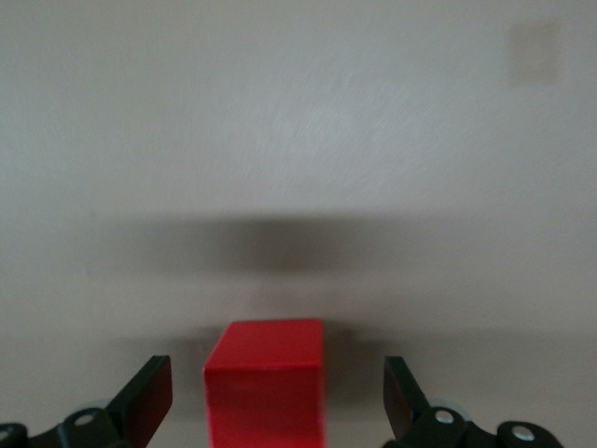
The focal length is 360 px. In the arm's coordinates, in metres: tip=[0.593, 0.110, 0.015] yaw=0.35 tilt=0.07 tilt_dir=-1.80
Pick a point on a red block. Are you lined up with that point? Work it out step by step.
Red block: at (264, 368)
Where the gripper would land: (278, 364)
Offset right in the image ≈ -0.003 m
Offset up in the image ≈ 0.010 m
Image right, in the arm's axes = (cos(yaw), sin(yaw)) = (cos(0.35), sin(0.35)) = (0.939, 0.343)
Image up, in the arm's axes = (-sin(yaw), cos(yaw)) = (-0.343, 0.939)
Move = offset right * image right + offset up * image up = -0.003 * (0.939, 0.343) + 0.010 * (-0.343, 0.939) = (-0.006, 0.008) m
New position = tip + move = (0.593, 0.110) + (-0.006, 0.008) = (0.587, 0.118) m
Length of the move = sqrt((-0.006)^2 + 0.008^2) = 0.010 m
Lined up (within 0.02 m)? 0.010 < 0.02, so yes
